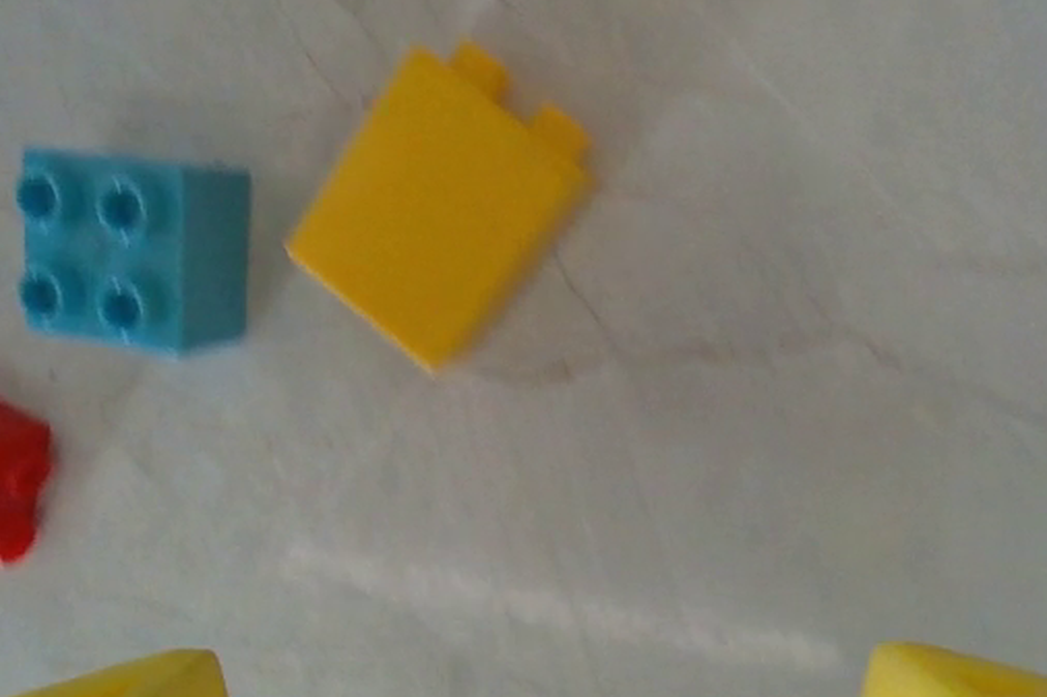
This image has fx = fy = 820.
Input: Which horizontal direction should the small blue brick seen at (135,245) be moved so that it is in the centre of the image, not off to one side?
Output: right
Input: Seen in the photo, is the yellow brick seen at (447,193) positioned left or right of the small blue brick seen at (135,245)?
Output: right
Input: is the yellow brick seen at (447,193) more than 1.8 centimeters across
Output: yep
